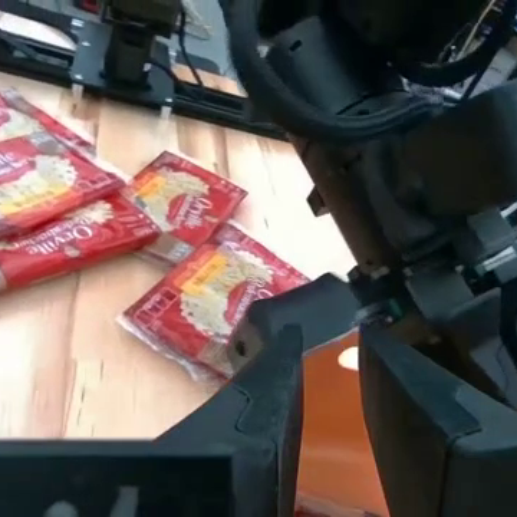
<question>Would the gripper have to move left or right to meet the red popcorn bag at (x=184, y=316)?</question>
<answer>left</answer>
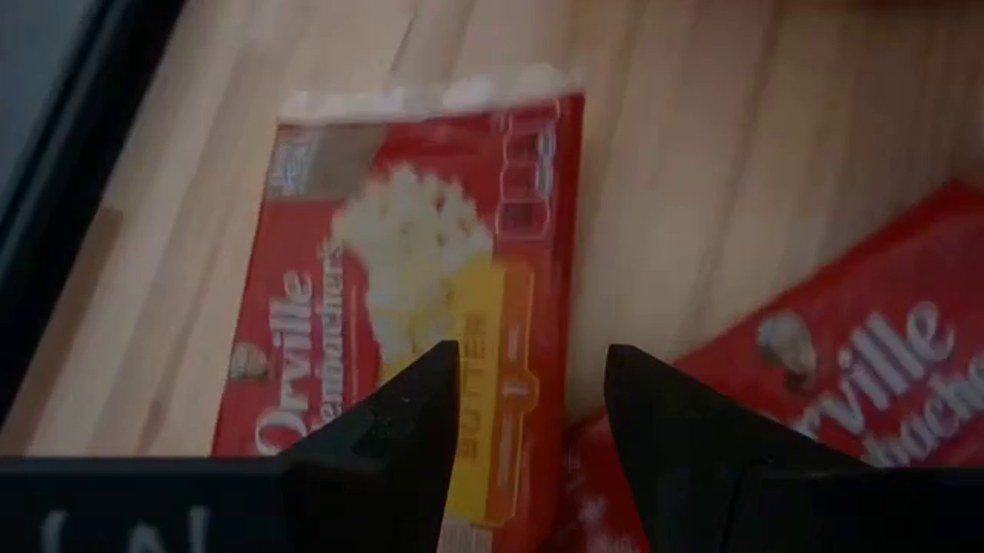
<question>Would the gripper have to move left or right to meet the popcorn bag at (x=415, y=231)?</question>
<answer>left</answer>
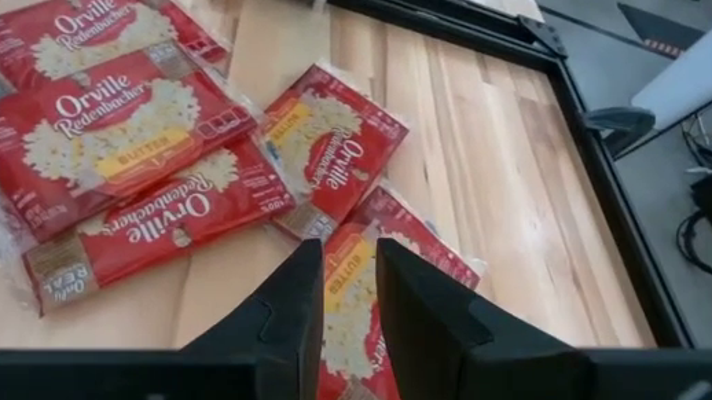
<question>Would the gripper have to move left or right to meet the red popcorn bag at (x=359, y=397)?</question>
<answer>right</answer>
